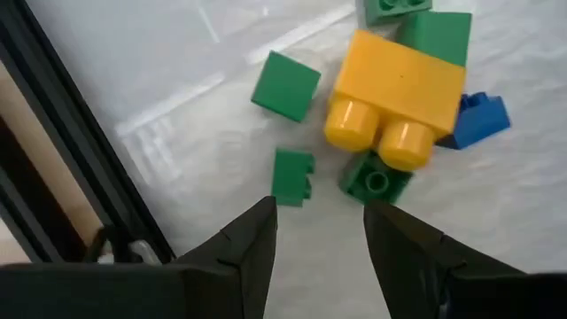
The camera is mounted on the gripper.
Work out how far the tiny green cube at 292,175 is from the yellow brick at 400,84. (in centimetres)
7.4 cm
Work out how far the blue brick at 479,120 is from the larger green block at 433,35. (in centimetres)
5.3 cm
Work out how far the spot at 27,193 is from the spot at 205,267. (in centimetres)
19.7 cm
